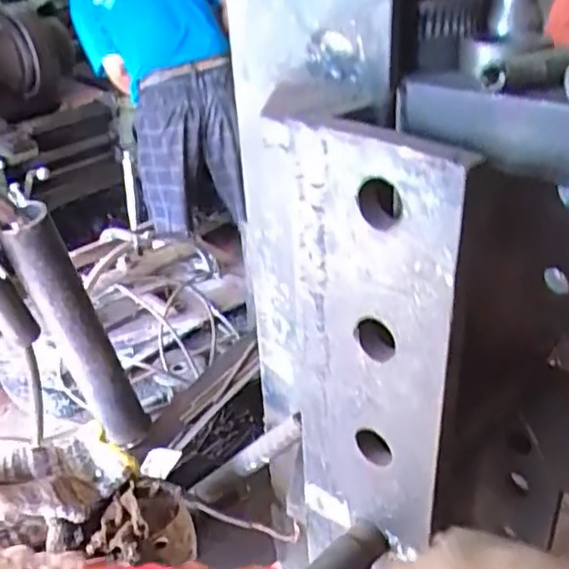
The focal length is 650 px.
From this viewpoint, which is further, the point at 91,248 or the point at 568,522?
the point at 568,522

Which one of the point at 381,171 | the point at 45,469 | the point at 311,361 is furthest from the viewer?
the point at 45,469

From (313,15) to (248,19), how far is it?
5.5 cm

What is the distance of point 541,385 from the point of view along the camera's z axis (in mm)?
646

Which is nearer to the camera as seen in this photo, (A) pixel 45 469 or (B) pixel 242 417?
(A) pixel 45 469

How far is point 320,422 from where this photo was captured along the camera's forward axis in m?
0.497

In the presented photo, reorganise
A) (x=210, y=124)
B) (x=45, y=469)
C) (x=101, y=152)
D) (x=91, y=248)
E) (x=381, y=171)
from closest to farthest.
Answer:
(x=381, y=171) → (x=45, y=469) → (x=91, y=248) → (x=210, y=124) → (x=101, y=152)

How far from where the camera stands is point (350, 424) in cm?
47.0

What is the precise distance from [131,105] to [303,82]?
2.036 m

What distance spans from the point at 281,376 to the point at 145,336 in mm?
379

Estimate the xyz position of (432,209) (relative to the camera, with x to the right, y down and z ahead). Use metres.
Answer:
(0.080, -0.040, 0.350)

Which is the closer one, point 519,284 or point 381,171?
point 381,171

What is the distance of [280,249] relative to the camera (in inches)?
22.75

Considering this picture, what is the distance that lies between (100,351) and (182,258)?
0.439 metres

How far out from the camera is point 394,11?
1.406ft

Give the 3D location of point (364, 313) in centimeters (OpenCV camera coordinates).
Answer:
(5.1, 1.9, 41.6)

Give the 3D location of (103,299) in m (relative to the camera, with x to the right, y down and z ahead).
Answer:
(-0.266, 0.023, 0.968)

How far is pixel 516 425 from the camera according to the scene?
0.692 meters

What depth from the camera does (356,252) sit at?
15.92 inches

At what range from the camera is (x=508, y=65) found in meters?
0.382

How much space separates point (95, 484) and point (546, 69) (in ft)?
1.465

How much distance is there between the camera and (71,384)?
0.867m

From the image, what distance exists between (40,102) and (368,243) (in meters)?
2.378
